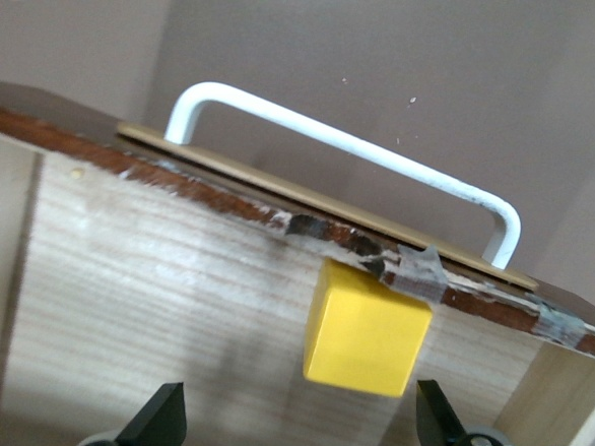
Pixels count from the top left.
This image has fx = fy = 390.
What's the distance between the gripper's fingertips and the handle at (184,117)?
about 12.3 cm
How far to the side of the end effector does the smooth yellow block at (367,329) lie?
right 2.8 cm
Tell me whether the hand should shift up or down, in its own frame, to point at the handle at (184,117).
up
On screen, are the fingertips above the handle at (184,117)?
no
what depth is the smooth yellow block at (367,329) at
about 16.6 cm
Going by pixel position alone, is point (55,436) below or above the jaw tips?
below
